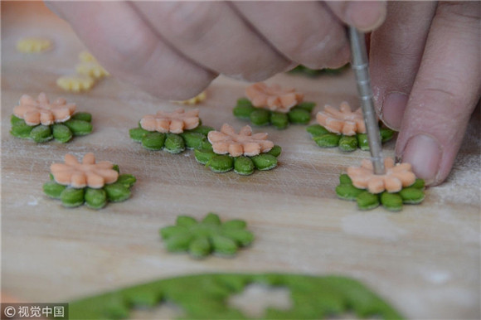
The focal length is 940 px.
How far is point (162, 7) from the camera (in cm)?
25.2
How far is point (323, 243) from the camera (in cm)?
26.1
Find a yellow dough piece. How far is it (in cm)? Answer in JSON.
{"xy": [75, 83], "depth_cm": 35.9}
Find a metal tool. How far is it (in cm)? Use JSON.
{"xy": [366, 96], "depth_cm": 27.5}
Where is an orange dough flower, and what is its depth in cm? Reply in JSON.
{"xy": [383, 180], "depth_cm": 27.9}
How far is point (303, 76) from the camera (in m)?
0.378
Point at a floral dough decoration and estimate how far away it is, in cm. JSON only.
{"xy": [88, 182], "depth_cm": 27.8}
